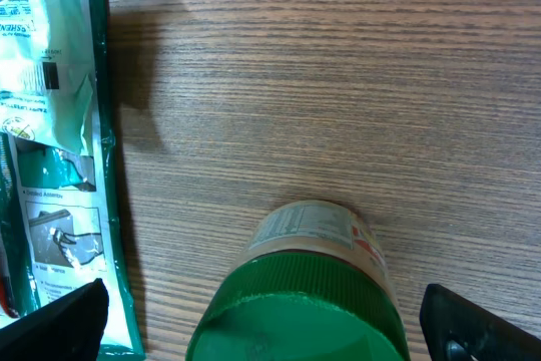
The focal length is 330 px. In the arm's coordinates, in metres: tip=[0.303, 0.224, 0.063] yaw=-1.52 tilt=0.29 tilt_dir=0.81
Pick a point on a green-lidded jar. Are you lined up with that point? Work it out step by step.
Green-lidded jar: pixel (304, 307)
Where the gripper would land: (263, 299)
Offset right in the picture ≈ 0.013 m
Offset up in the picture ≈ 0.004 m
Picture right, in the arm's axes = (cos(yaw), sin(yaw)) = (cos(-1.52), sin(-1.52)) = (0.051, -0.999)
Picture up, in the arm's axes = (-sin(yaw), cos(yaw)) = (0.999, 0.051)
Move = offset right × picture right + offset up × picture up = 0.013 × (0.051, -0.999) + 0.004 × (0.999, 0.051) = (0.005, -0.013) m
Target = tip + move = (0.303, 0.224) + (0.005, -0.013) = (0.308, 0.211) m
Length of the move = √(0.005² + (-0.013)²) = 0.014 m
Lined up (within 0.02 m)? 0.014 < 0.02, so yes
